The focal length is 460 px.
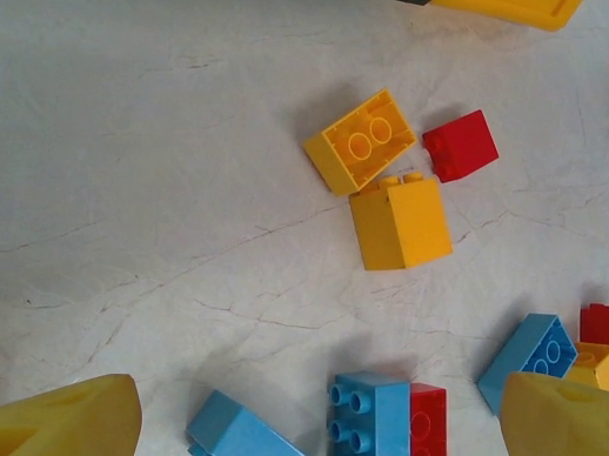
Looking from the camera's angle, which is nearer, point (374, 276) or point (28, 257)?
point (28, 257)

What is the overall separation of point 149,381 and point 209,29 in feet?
0.504

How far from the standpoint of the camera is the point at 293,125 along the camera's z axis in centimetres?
22.5

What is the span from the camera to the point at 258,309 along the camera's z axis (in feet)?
0.676

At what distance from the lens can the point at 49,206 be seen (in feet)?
0.562

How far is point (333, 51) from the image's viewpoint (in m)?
0.242

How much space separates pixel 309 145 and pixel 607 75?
0.312 metres

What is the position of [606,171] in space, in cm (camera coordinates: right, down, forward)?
(24.2, -4.6, 36.1)

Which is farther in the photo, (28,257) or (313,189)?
(313,189)

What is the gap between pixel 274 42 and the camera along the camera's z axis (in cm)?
22.5

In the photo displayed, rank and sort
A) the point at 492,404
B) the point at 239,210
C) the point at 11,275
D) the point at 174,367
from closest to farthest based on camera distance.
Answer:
the point at 11,275
the point at 174,367
the point at 239,210
the point at 492,404

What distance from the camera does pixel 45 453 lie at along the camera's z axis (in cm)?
6.4

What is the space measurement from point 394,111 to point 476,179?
0.089 metres

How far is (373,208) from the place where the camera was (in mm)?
221

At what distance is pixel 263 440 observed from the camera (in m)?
0.168

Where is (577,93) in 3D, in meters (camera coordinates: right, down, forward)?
(0.214, -0.106, 0.353)

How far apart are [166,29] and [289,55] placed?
0.197ft

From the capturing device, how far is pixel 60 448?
0.067 m

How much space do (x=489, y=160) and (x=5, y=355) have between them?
25.3cm

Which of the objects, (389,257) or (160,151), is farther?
(389,257)

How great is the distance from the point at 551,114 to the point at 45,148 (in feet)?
1.069

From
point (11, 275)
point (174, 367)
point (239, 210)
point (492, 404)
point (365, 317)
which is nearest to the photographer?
point (11, 275)

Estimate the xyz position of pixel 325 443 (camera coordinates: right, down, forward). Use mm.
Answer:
(10, 101, 215)
